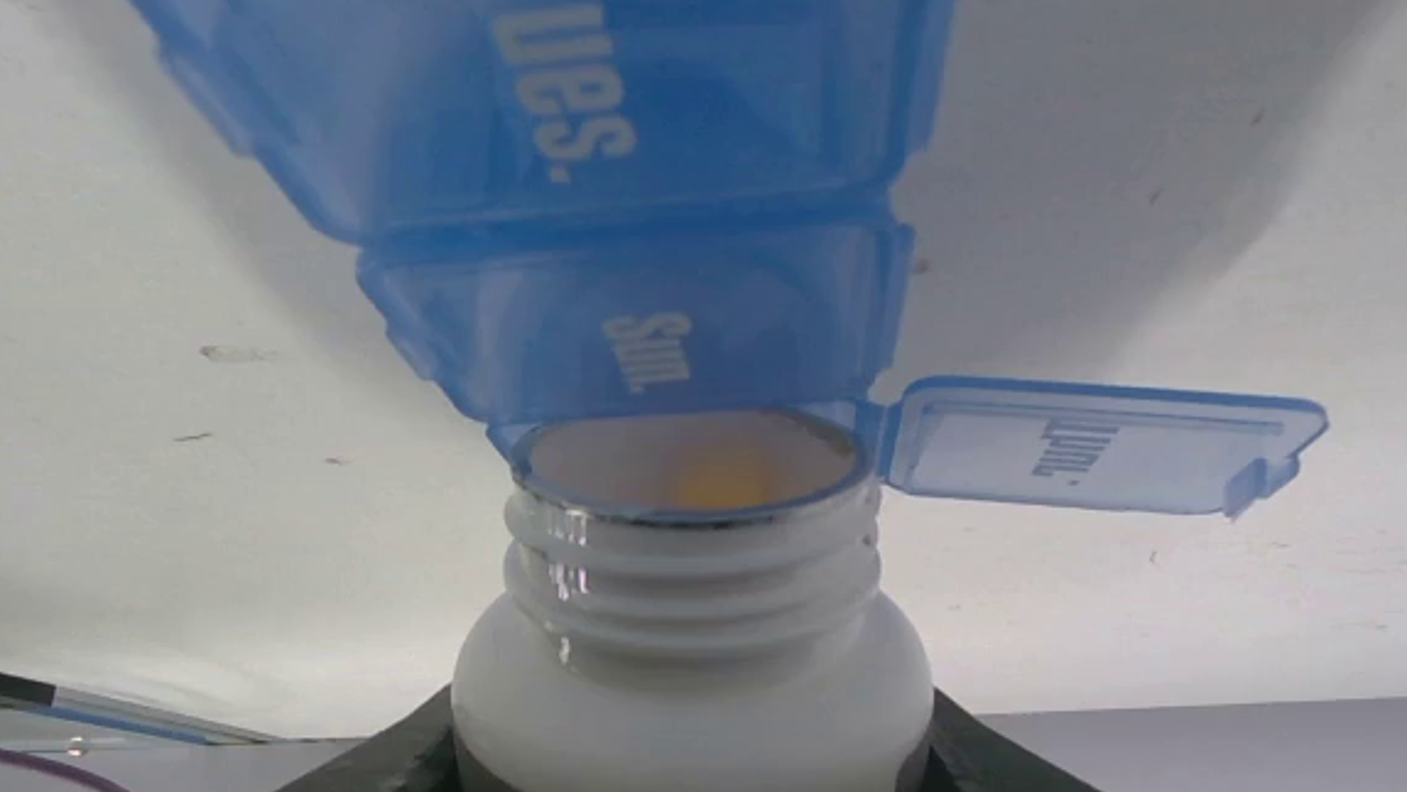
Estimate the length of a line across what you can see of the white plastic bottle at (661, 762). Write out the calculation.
True span ≈ 4.7 cm
Endpoints: (457, 762), (925, 762)
Span in the image = 925 - 457 = 468 px
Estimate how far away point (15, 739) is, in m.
0.424
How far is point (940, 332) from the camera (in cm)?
12.3
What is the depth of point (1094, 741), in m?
0.525
